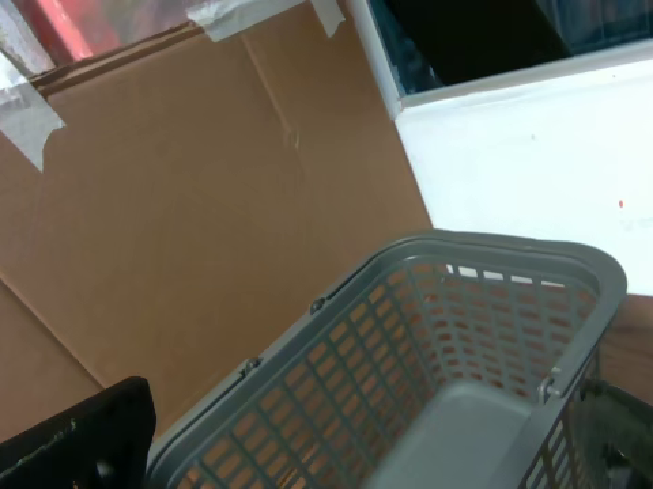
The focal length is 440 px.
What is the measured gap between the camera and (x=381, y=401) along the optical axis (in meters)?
0.573

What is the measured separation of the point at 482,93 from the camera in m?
0.657

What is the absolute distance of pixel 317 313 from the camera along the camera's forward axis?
50.8 centimetres

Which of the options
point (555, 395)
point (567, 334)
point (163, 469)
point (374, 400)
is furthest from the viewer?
point (374, 400)

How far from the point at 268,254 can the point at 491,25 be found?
46.1cm

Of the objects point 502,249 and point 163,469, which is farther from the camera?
point 502,249

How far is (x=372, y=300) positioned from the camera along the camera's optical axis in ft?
1.790

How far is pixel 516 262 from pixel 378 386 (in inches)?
9.47

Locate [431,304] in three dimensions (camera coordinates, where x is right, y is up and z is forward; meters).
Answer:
(0.142, -0.081, 0.582)

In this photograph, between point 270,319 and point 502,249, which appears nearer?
point 502,249

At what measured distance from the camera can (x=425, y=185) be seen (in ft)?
2.737

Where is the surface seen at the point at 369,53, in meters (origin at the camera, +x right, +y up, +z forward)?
(0.072, 0.316, 0.726)

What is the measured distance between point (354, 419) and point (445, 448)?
13.7 cm

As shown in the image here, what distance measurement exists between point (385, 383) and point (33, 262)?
417 millimetres

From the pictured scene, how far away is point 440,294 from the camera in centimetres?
56.3

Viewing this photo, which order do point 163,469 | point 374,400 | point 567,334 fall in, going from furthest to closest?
point 374,400
point 567,334
point 163,469

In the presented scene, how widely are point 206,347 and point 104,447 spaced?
508mm

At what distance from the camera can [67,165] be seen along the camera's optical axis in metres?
0.464

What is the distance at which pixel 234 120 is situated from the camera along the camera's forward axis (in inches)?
22.72

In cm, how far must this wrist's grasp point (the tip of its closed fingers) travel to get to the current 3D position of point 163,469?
38.8

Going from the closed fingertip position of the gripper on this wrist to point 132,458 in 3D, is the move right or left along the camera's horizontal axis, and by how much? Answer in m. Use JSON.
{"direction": "left", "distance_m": 0.045}

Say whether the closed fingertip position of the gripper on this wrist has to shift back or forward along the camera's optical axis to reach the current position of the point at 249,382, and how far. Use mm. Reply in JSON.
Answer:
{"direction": "forward", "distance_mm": 365}

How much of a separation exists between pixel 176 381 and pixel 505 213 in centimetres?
57.9

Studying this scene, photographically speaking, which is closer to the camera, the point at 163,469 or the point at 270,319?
the point at 163,469

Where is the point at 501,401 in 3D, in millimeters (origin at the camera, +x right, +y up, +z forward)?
(241, -216, 588)

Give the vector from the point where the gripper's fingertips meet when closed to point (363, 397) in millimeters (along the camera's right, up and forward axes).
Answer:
(41, -158, 456)

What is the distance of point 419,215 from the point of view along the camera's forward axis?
831mm
